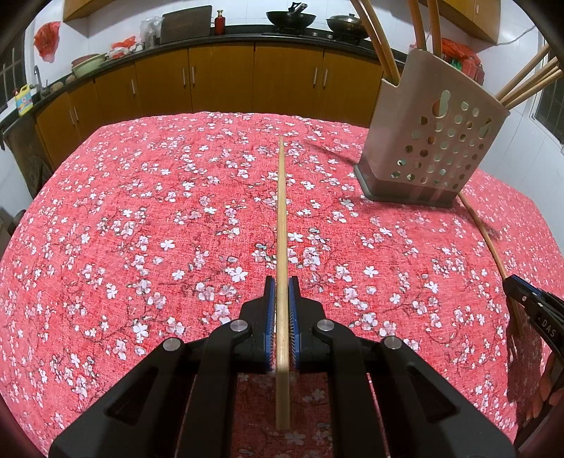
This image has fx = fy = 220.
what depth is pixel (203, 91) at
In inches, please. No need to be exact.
41 in
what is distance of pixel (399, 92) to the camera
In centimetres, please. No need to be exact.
12 cm
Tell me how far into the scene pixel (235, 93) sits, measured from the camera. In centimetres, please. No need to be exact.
107 cm
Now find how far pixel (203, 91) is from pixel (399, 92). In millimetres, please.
1272 mm
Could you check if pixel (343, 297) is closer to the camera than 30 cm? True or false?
true
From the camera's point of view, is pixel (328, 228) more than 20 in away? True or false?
false
